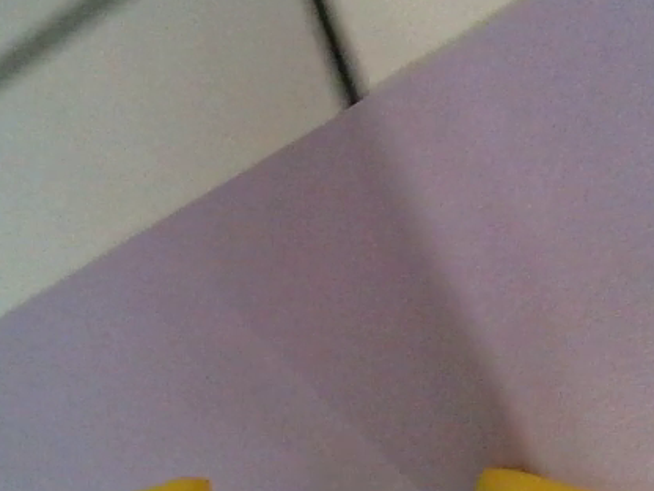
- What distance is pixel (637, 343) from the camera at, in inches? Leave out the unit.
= 3.1
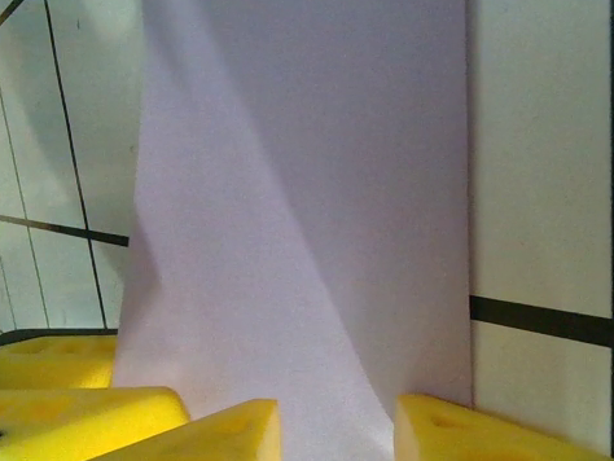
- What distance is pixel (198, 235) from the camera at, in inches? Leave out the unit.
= 5.3
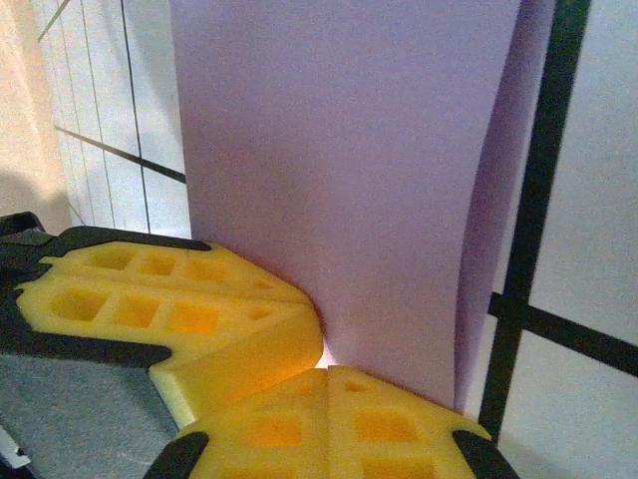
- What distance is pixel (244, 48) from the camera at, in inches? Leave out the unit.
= 3.6
